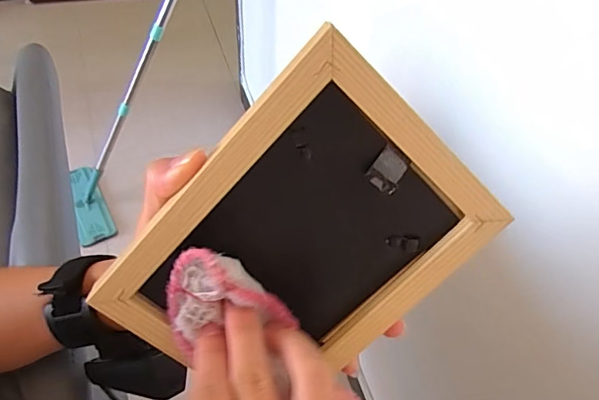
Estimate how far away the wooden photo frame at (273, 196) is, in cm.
21.4
